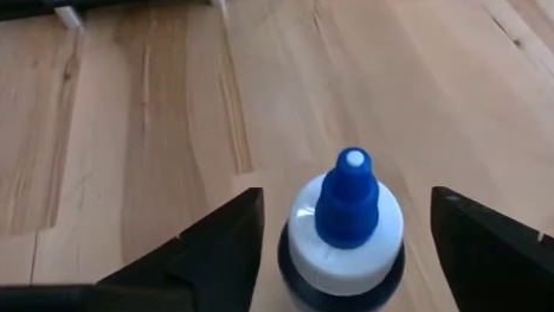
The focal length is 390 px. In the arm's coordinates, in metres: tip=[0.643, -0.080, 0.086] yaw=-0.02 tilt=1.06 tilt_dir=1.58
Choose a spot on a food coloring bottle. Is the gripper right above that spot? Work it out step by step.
Food coloring bottle: at (345, 240)
Where the gripper would land: (348, 297)
Gap right in the image ≈ -0.004 m
Gap up in the image ≈ -0.020 m (measured parallel to the ground, though from here the point appears above the landing spot)
Image right, in the arm's axes = (cos(yaw), sin(yaw)) = (cos(-0.02), sin(-0.02)) = (1.000, -0.020)
Image up, in the arm's axes = (-sin(yaw), cos(yaw)) = (0.020, 1.000)
Move = gap right × image right + gap up × image up = -0.004 × (1.000, -0.020) + (-0.020) × (0.020, 1.000) = (-0.004, -0.020) m
Goal = tip + move = (0.643, -0.080) + (-0.004, -0.020) = (0.639, -0.100) m
Distance to move = √((-0.004)² + (-0.020)²) = 0.02040 m
Lined up (within 0.02 m)? 0.02040 ≥ 0.02, so no
